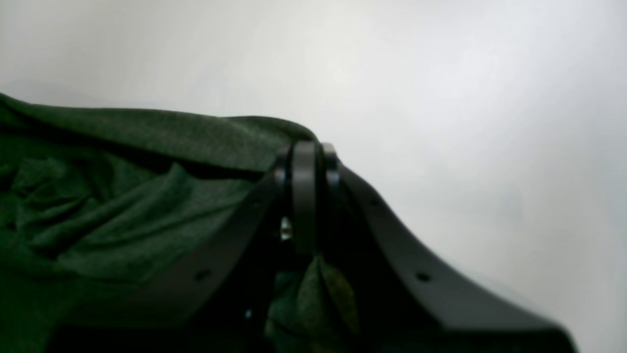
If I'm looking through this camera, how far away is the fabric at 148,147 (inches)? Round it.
It's roughly 5 inches from the lens.
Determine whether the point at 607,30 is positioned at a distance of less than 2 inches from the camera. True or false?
False
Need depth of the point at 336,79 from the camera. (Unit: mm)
Its depth is about 136 millimeters.
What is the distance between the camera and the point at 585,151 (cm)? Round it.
The camera is 12 centimeters from the point at 585,151.
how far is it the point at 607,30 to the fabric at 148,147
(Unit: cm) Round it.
Straight line: 22 centimeters.
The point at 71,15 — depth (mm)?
That's 167 millimeters.
